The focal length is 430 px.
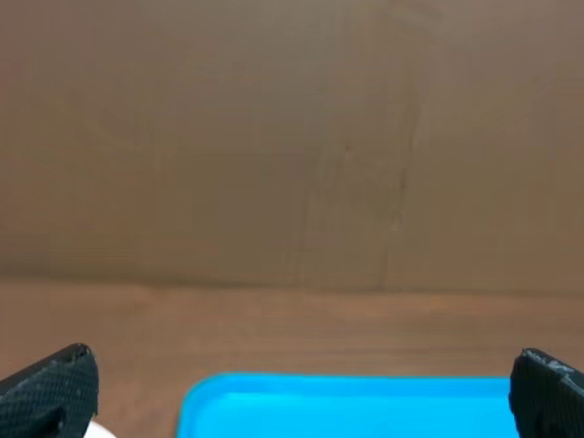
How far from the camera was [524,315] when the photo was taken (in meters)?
0.667

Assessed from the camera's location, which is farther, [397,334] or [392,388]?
[397,334]

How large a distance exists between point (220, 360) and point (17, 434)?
0.430m

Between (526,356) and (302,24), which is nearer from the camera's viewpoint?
(526,356)

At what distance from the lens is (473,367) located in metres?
0.517

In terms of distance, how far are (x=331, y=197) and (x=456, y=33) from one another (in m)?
0.286

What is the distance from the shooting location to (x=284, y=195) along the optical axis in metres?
0.621

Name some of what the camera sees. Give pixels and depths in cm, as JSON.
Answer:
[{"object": "cardboard wall", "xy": [303, 135], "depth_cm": 59.6}]

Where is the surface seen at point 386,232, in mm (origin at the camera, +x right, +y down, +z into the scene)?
(150, 22, 671)

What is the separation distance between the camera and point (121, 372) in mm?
447

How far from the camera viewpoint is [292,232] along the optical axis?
642 mm

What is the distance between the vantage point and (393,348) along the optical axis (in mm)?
541

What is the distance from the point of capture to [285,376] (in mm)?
439

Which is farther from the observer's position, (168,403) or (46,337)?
(46,337)

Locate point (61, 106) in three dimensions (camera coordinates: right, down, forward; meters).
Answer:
(-0.286, -0.140, 0.536)

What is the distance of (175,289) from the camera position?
0.634 m

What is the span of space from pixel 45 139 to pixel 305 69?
0.344 meters

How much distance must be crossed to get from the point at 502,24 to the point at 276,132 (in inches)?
13.91
